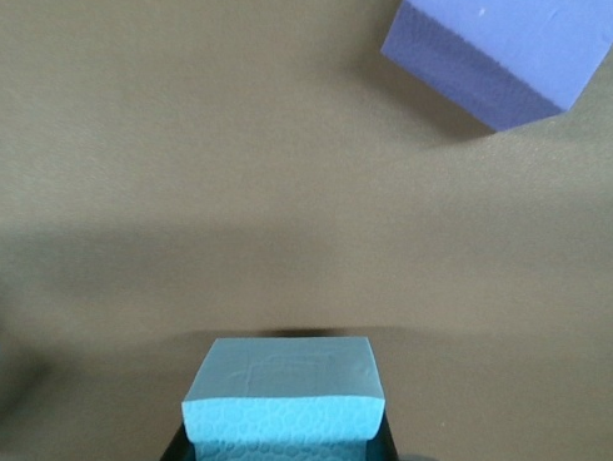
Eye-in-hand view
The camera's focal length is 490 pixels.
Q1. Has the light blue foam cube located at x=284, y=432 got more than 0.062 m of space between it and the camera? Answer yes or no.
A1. Yes.

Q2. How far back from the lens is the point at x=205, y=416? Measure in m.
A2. 0.13

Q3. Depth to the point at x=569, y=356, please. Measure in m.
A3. 0.21

